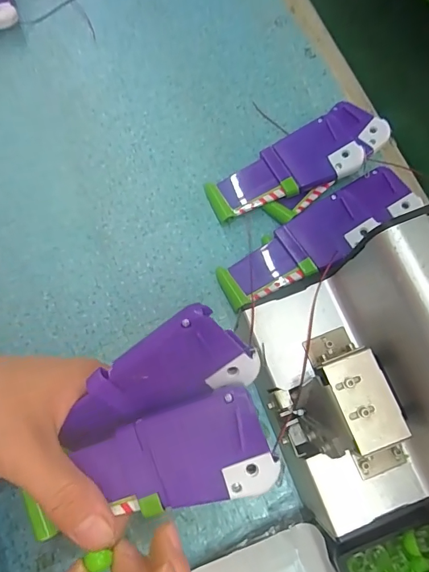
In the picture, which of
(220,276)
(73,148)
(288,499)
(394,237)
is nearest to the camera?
(394,237)

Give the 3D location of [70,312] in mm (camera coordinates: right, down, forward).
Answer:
(-108, 20, 310)

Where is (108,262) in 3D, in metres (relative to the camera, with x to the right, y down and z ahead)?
(-0.082, -0.018, 0.320)

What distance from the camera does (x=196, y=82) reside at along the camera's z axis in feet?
1.219

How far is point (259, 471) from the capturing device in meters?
0.196

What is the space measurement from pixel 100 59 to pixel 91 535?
388mm

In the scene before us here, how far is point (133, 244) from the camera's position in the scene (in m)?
0.325

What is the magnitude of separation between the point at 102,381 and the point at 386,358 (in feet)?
0.492

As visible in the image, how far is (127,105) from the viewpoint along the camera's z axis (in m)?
0.372

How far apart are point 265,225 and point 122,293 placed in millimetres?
125

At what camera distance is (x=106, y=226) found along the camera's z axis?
32.9 centimetres

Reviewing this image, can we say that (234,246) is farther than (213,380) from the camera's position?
Yes

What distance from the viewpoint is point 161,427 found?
195mm

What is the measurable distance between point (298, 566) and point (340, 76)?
0.405m

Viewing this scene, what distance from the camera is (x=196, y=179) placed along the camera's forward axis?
0.340 metres

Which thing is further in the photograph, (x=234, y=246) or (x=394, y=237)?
(x=234, y=246)

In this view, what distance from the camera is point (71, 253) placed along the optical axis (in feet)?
1.053

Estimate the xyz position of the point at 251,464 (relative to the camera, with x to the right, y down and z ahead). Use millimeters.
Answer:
(18, 85, 197)

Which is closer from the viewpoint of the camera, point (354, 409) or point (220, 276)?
point (354, 409)

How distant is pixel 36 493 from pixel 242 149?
0.285 m

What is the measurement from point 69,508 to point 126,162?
0.265 m

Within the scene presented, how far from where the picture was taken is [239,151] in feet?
1.138

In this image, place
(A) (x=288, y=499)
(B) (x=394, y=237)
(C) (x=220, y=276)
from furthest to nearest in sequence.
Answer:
(C) (x=220, y=276), (A) (x=288, y=499), (B) (x=394, y=237)
